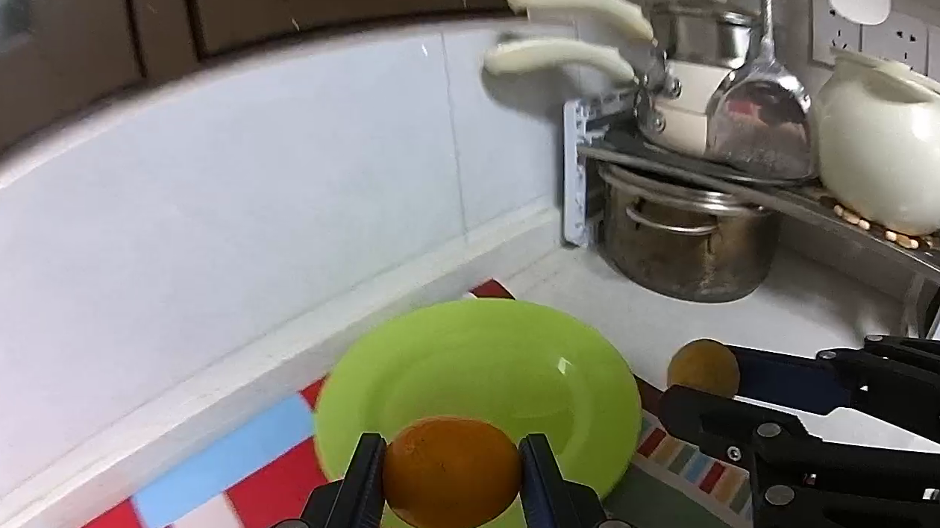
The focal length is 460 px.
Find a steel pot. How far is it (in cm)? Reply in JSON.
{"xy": [720, 241], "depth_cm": 34.7}
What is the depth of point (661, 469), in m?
0.264
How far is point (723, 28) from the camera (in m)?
0.276
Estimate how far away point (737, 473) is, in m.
0.247
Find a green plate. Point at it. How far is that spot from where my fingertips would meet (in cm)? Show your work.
Where the fingertips would meet: at (451, 447), depth ≈ 13.1 cm
Green plate: at (517, 365), depth ≈ 34.8 cm
Forward = object depth − fingertip depth = 34.8 − 13.1 = 21.7 cm
Right of the fingertips ≈ 5.0 cm
Down from the fingertips ≈ -0.6 cm
Straight-line distance = √(forward² + right² + down²) = √(21.7² + 5.0² + (-0.6)²) = 22.3 cm
